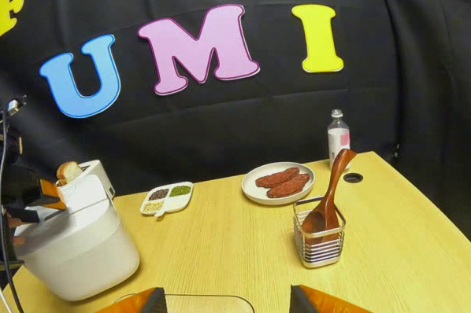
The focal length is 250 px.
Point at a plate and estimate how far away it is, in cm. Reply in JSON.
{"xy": [253, 192], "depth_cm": 68.3}
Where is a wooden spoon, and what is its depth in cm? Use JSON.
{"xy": [323, 219], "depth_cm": 40.9}
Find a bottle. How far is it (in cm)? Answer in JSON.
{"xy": [337, 127], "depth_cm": 62.3}
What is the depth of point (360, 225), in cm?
46.7
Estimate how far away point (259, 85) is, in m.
0.779
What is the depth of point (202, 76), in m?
0.753
